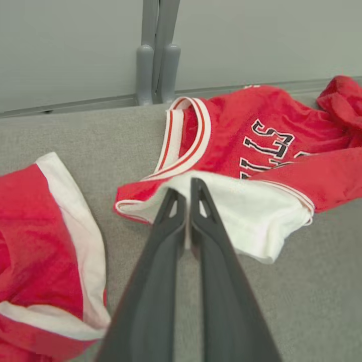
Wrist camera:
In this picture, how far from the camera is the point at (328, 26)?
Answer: About 24.9 inches.
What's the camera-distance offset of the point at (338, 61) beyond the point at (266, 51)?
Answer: About 5.0 inches.
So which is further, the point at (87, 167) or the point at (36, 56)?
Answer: The point at (36, 56).
